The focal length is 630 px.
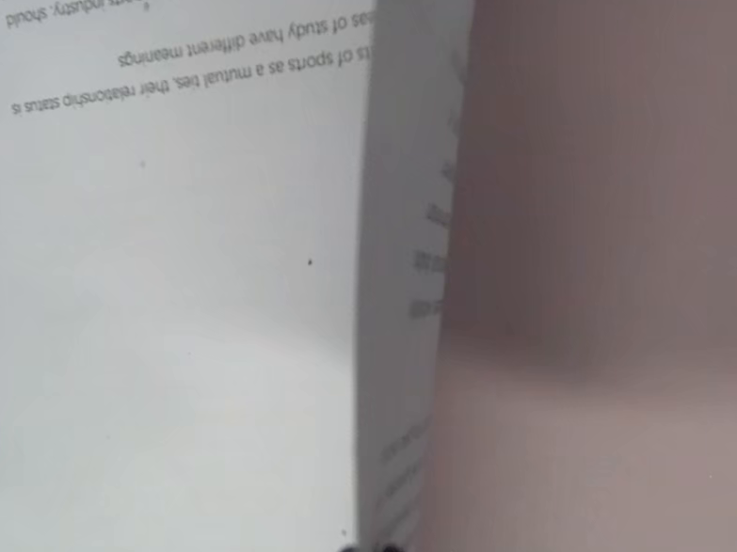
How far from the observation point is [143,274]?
0.502ft

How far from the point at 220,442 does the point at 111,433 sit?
2.8 cm

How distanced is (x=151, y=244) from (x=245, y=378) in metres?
0.037

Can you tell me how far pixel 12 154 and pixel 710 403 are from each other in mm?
182

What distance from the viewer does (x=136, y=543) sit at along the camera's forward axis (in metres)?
0.167

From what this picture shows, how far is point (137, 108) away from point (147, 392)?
6.4 centimetres

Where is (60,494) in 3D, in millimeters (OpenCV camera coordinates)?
(-79, 52, 170)

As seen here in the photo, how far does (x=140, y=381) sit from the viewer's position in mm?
158

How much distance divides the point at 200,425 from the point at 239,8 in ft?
0.307

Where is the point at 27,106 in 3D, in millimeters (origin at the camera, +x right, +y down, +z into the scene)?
(-83, -39, 152)

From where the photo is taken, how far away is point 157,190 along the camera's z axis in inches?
5.88

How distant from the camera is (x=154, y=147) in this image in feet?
0.486

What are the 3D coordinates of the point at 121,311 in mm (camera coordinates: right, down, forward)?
(-60, 7, 156)

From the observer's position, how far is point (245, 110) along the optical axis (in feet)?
0.476

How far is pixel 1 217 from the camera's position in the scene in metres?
0.158

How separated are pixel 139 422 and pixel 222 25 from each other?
9.2cm

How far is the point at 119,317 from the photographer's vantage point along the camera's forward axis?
6.14 inches

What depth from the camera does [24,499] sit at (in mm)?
174
